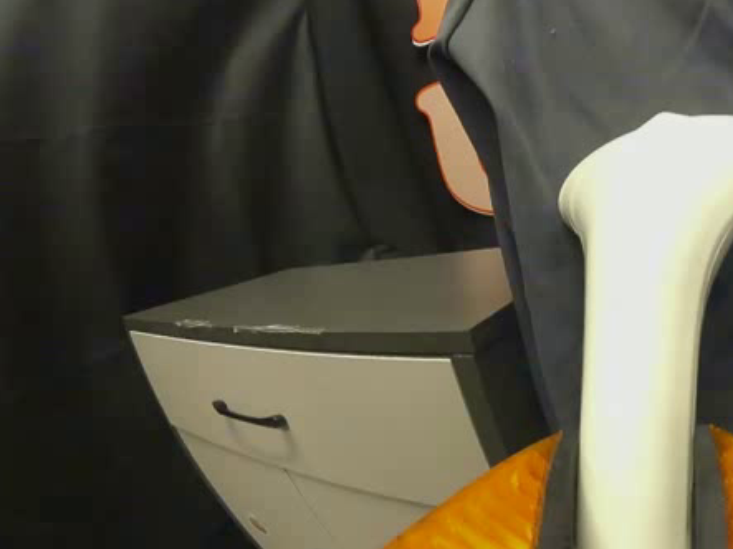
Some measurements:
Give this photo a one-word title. Cabinet
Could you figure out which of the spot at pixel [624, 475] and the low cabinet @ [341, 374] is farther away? the low cabinet @ [341, 374]
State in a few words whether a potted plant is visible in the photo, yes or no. No, there's no potted plant.
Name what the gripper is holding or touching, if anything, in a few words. a smooth white object with a flared end
